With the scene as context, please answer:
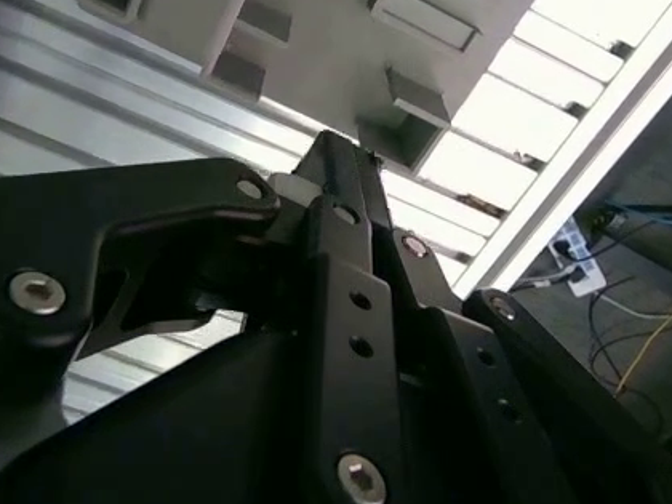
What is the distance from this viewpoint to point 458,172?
39.3 centimetres

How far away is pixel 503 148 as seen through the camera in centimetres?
38.5

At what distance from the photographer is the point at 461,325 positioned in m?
0.11

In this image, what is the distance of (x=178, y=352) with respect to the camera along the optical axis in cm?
48.5

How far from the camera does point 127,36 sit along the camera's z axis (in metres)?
0.34

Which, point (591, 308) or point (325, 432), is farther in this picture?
point (591, 308)

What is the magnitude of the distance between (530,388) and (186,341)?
0.40 m

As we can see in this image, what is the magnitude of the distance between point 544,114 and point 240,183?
0.978ft

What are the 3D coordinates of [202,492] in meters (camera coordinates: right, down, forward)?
(-0.014, 0.024, 0.066)

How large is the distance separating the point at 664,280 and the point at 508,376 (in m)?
1.51

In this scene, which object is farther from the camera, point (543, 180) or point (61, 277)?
point (543, 180)

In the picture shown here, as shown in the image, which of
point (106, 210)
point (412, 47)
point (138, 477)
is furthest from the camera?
point (412, 47)

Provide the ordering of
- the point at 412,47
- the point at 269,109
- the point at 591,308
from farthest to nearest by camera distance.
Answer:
the point at 591,308
the point at 269,109
the point at 412,47

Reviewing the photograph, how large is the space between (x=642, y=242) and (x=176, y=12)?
1.40 meters

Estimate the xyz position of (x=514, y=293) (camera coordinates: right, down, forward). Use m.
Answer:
(0.415, 0.095, 1.521)

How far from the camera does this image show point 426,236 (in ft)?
1.38

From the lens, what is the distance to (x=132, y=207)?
0.309 feet

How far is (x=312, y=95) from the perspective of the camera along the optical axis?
0.35m

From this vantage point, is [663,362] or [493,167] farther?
[663,362]

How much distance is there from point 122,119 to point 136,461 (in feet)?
1.10

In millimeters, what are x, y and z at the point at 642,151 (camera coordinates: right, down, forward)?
(621, -206, 1310)

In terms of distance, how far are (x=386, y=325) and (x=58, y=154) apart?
0.34 m

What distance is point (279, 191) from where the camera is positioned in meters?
0.13
